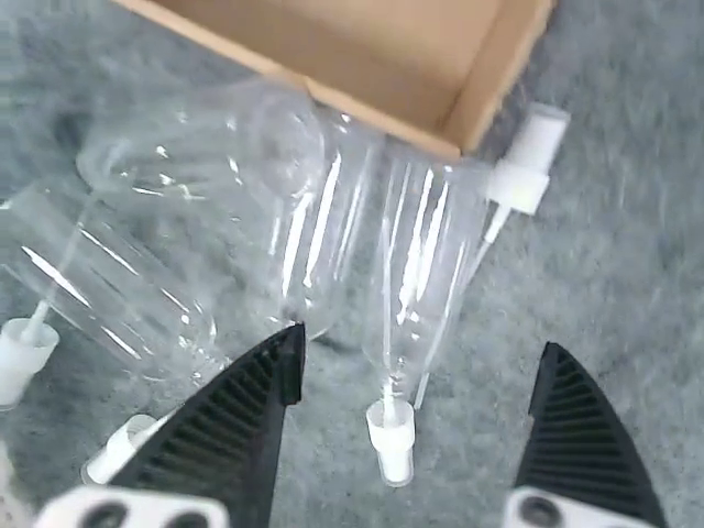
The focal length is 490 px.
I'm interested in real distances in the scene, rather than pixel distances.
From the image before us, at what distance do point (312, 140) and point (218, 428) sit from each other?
0.499 ft

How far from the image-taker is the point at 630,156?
221mm

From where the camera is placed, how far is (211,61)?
0.732 feet

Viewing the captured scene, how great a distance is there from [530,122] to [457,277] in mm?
77

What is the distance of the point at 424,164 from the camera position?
0.224 m

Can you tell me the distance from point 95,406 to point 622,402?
0.892 feet

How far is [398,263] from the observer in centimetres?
23.7

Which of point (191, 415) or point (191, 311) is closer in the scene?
point (191, 415)

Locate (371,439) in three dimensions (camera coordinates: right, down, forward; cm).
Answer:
(0.5, 9.3, 26.4)

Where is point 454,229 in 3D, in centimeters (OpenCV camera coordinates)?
(4.3, -1.7, 23.2)

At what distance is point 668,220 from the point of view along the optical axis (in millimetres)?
228

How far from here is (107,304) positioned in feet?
0.805

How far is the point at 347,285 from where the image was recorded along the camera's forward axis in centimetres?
24.0

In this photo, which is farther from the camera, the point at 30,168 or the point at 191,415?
the point at 30,168

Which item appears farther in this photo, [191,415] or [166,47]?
[166,47]

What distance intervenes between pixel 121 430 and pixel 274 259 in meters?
0.116

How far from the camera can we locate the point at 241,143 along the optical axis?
0.730 feet

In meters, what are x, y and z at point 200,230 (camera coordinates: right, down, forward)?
(-0.076, -0.016, 0.233)

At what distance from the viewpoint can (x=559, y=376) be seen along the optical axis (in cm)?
10.9

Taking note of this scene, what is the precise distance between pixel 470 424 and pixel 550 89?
0.547ft

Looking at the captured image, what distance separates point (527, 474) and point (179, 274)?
7.67 inches
